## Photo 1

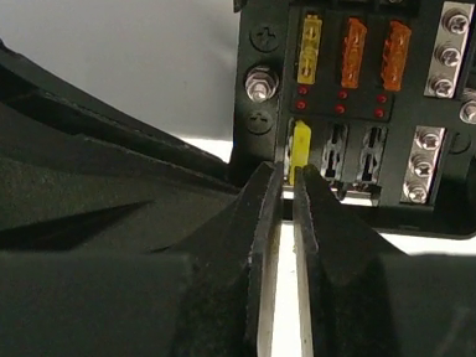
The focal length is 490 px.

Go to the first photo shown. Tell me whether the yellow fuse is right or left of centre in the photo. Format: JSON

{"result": "right"}

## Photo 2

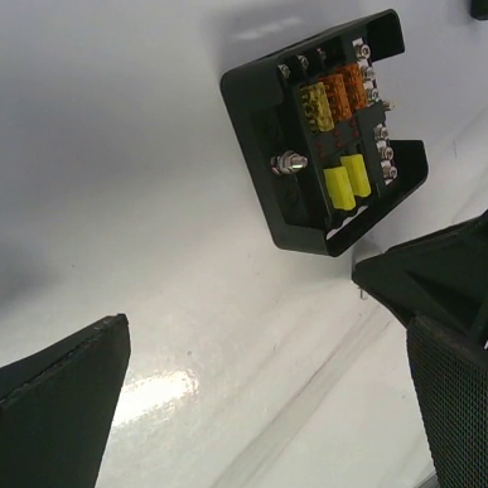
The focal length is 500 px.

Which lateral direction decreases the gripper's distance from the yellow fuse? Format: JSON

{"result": "right"}

